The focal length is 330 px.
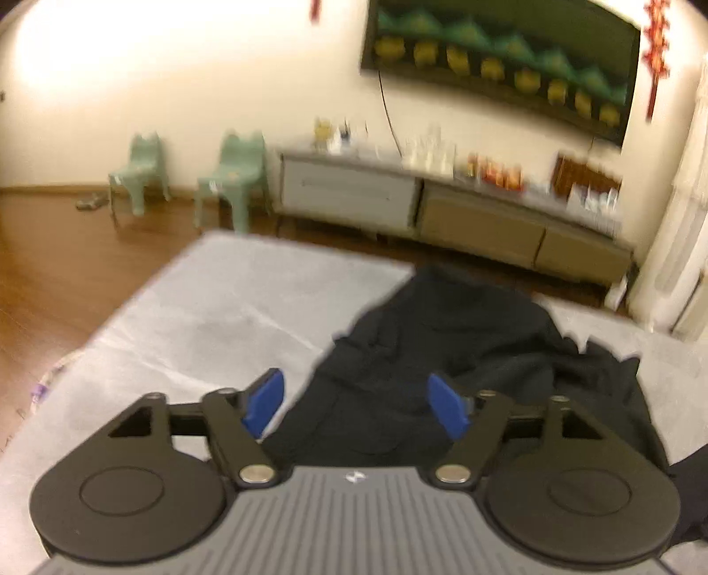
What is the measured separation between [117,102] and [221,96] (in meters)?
0.949

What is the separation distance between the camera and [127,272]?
1.262 m

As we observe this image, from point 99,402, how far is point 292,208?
53.41 inches

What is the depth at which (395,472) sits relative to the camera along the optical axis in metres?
0.062

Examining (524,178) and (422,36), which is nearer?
(422,36)

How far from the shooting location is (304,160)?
53.03 inches

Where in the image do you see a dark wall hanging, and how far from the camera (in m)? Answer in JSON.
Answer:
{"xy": [500, 61], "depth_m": 1.116}

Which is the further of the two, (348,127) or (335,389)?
(348,127)

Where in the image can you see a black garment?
[465, 345]

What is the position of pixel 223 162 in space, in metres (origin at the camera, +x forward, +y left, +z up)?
(1.619, 0.743, 0.773)

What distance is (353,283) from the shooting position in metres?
0.469

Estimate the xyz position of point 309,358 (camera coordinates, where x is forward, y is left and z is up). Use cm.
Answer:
(34.1, 5.0, -6.1)

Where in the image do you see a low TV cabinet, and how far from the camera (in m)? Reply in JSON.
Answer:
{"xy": [442, 217], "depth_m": 1.317}

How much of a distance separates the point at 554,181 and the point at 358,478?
186.2 centimetres

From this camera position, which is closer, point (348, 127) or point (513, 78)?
point (513, 78)

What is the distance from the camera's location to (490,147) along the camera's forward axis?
4.780 ft

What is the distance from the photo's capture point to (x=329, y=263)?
0.505 m

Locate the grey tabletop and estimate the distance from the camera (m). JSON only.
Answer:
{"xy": [221, 309], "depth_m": 0.382}

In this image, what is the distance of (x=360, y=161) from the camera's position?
1311 millimetres

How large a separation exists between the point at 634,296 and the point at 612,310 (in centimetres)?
25.6

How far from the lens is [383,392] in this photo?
30.9 centimetres
